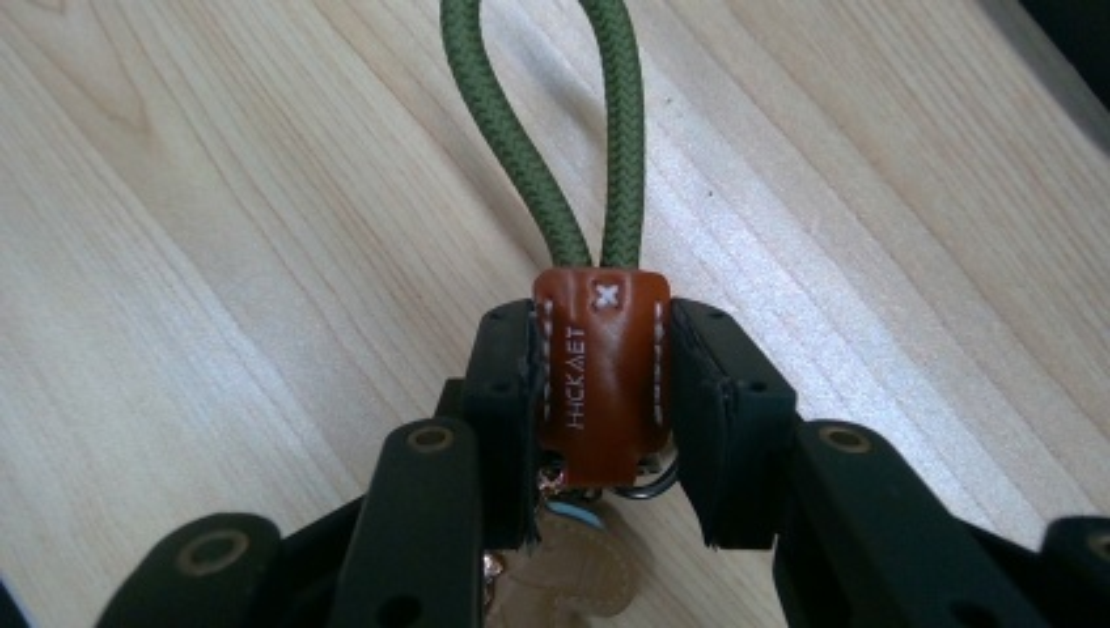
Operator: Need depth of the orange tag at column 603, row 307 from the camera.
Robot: Approx. 83 mm
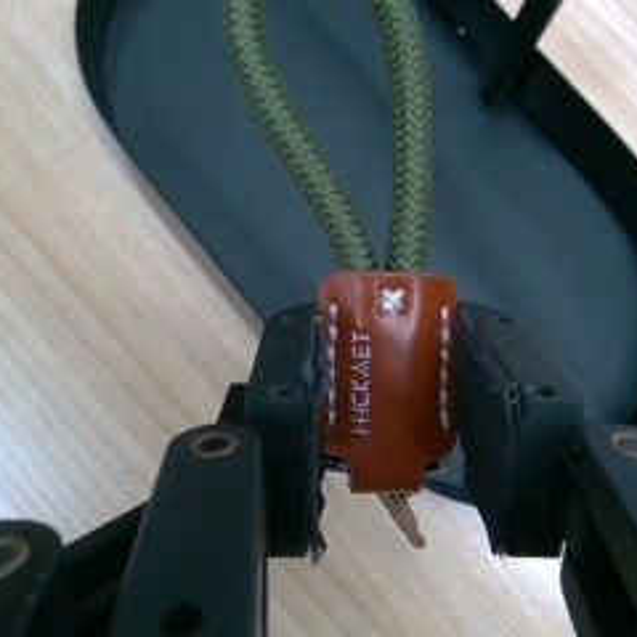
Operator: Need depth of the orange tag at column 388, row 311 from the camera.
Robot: Approx. 82 mm
